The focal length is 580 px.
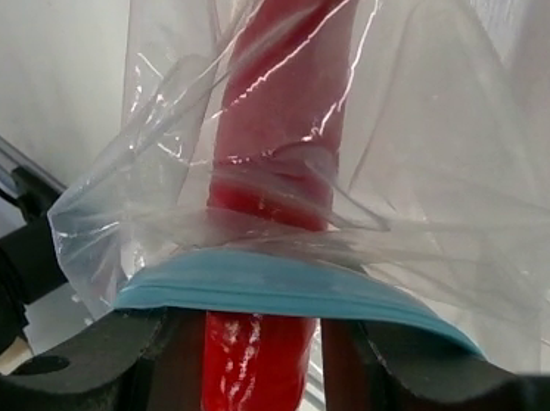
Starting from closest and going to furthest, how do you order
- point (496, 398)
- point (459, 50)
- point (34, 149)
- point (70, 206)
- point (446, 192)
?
point (496, 398) → point (459, 50) → point (446, 192) → point (70, 206) → point (34, 149)

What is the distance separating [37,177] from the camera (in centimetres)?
52.9

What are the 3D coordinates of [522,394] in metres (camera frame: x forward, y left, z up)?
(0.034, -0.015, -0.011)

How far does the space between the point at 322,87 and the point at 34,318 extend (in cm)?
78.2

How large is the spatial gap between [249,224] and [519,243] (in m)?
0.111

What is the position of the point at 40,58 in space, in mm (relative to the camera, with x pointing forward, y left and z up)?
(408, 168, 106)

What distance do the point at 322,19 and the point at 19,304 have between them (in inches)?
17.11

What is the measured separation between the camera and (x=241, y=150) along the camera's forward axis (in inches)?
5.08

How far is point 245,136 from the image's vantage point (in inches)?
5.05

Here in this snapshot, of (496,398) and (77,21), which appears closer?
(496,398)

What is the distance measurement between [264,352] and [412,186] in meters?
0.099

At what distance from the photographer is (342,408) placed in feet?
0.274

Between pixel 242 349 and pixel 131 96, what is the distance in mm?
216

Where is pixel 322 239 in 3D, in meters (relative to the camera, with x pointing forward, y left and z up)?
(0.134, -0.011, -0.008)

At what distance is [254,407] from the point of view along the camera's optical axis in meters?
0.153

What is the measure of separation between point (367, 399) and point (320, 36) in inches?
3.21

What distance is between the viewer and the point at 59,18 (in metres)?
0.356

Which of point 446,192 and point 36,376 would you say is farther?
point 446,192

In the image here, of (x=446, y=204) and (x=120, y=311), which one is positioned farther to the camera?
(x=446, y=204)

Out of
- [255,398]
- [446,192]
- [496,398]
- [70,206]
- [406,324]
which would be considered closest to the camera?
[496,398]

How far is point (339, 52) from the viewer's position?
125 millimetres

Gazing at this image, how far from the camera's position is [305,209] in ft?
0.434

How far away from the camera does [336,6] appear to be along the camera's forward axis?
0.120 metres
